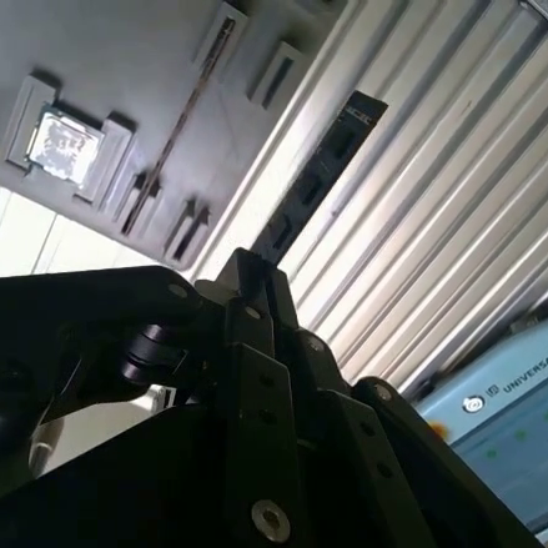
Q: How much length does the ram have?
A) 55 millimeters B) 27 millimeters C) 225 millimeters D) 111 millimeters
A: A
